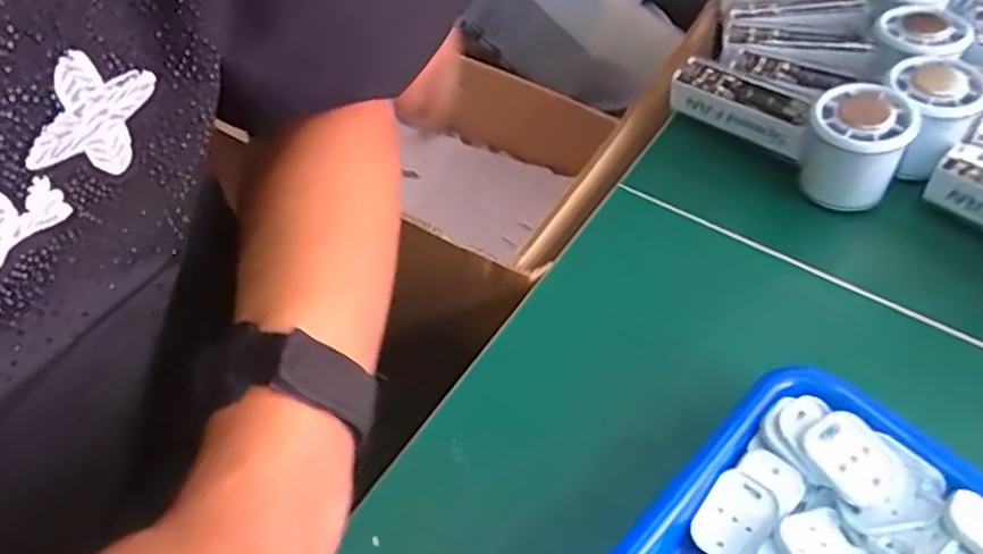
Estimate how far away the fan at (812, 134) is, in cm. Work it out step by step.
Endpoints: (685, 62), (894, 176)
Physical span ≈ 15.5 cm
Apparent span = √((894 − 685)² + (176 − 62)²) = 238 px
Focal length ≈ 700 px
Depth = focal length × physical span / apparent span = 700 × 15.5 / 238 = 45.6 cm
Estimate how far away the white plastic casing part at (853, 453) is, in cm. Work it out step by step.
Endpoints: (824, 416), (895, 500)
Physical span ≈ 4.9 cm
Apparent span = √((895 − 824)² + (500 − 416)²) = 110 px
Depth = focal length × physical span / apparent span = 700 × 4.9 / 110 = 31.2 cm
